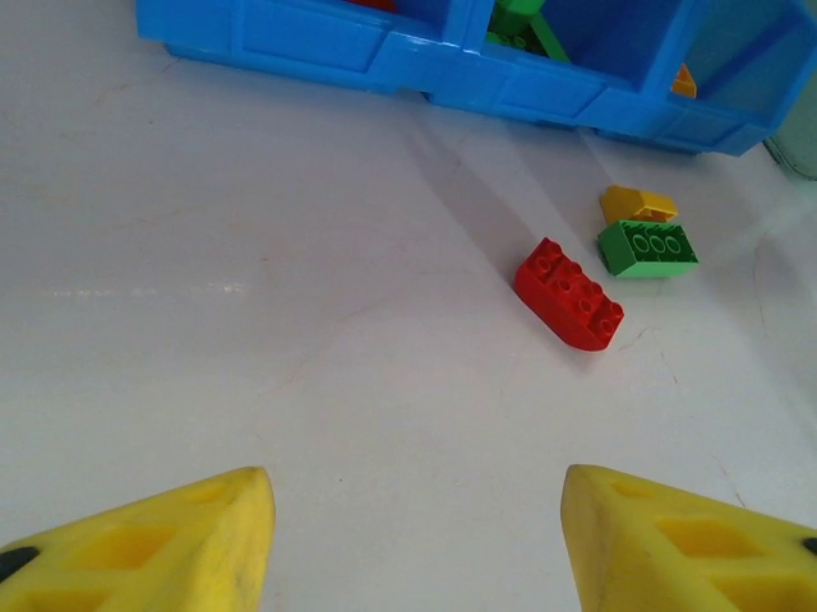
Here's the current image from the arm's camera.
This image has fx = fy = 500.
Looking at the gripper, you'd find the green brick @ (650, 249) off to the right in this shot.
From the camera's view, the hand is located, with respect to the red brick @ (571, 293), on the left.
